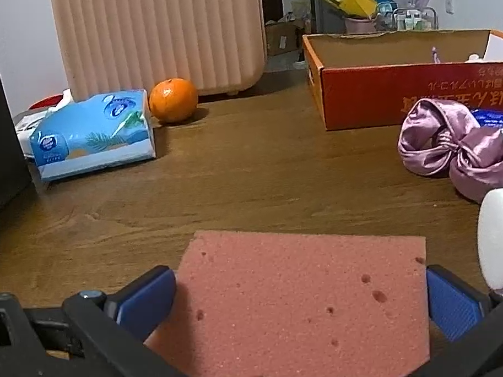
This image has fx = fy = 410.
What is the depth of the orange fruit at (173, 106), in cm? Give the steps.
Actual span ≈ 5.8 cm
Edge pixels: (173, 78), (173, 123)
Apparent span = 123 - 78 = 45 px
Distance from the camera = focal length * actual span / apparent span = 410 * 5.8 / 45 = 52.8 cm
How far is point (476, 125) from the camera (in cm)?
33.1
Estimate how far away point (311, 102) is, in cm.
54.2
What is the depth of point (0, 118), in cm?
34.9
